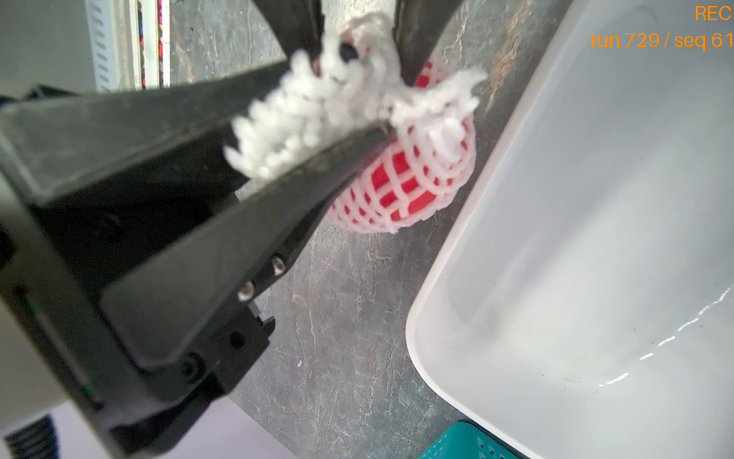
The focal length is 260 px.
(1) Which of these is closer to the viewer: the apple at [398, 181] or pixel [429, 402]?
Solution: The apple at [398, 181].
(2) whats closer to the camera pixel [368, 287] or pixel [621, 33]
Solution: Pixel [621, 33].
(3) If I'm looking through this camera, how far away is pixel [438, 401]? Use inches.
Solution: ~10.2 in.
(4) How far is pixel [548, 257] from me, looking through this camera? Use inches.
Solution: ~7.0 in.
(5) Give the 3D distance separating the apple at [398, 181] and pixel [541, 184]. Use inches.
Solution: ~5.2 in.
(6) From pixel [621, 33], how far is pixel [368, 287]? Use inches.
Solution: ~8.9 in.
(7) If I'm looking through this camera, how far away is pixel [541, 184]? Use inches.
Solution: ~6.5 in.
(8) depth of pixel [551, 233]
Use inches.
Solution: ~6.8 in.
